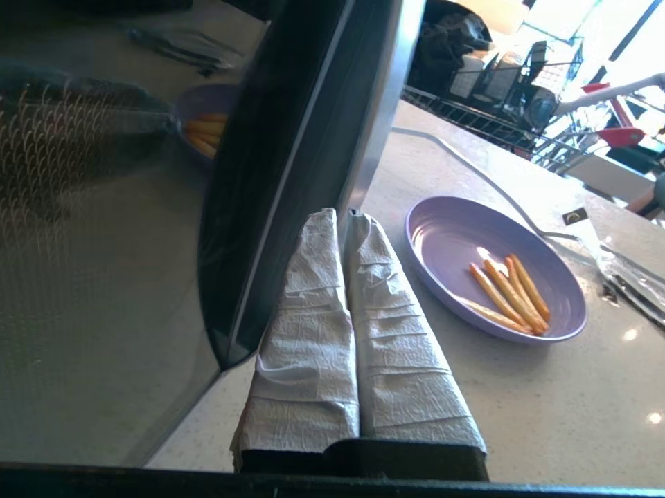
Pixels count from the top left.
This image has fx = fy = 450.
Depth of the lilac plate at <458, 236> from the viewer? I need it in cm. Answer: roughly 51.1 cm
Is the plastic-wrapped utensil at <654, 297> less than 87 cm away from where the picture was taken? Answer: yep
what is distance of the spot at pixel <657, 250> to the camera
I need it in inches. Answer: roughly 27.1 in
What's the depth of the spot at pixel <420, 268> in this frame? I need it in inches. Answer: roughly 16.4 in
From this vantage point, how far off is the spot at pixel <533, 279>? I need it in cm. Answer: roughly 50.4 cm
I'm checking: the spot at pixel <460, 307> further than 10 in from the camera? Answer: yep
